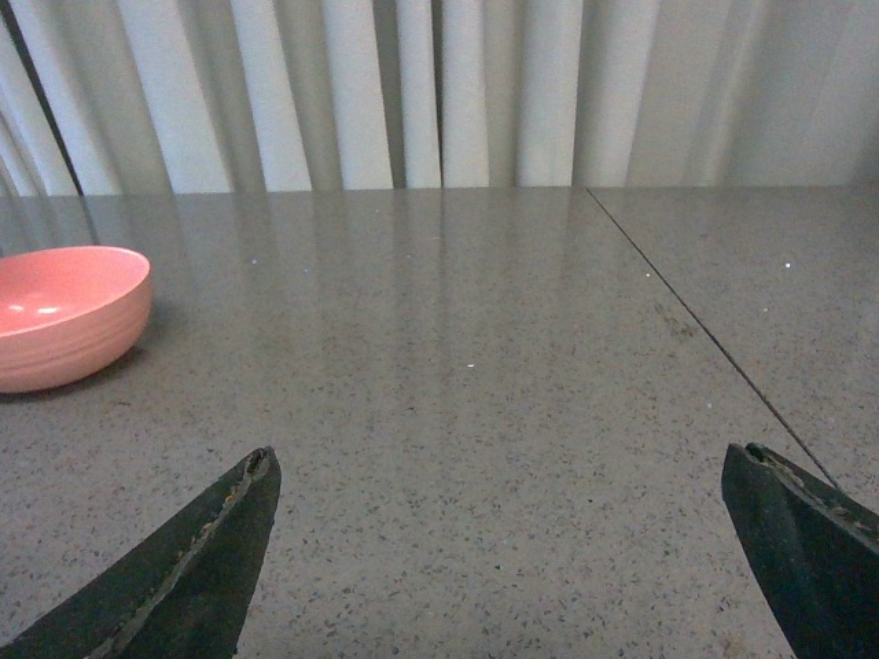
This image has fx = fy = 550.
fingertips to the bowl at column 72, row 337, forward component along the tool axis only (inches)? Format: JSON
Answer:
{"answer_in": 6.9}
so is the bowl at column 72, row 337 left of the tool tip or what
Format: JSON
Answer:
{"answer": true}
